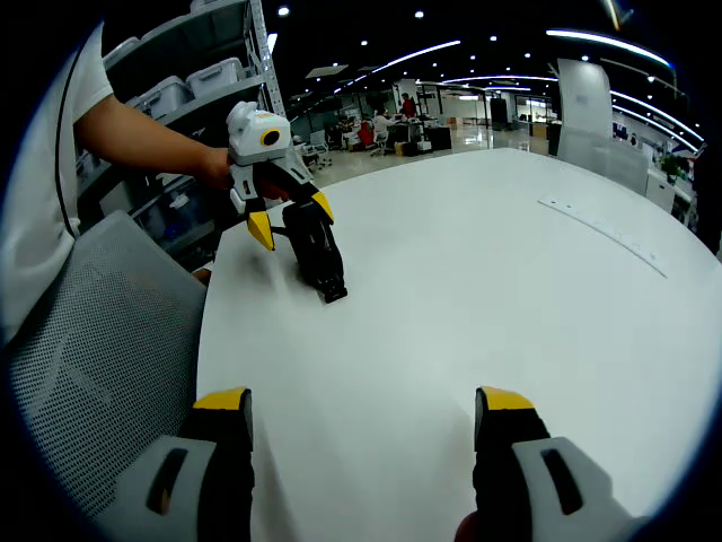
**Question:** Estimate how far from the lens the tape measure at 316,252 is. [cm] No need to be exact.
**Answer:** 24 cm

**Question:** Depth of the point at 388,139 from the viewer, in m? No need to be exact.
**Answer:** 4.36 m

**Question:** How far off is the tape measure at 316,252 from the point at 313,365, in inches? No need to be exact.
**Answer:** 4 in

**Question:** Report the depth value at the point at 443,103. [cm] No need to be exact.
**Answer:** 451 cm

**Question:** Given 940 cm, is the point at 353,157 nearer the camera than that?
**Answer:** Yep

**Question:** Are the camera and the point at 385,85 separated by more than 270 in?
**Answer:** Nope

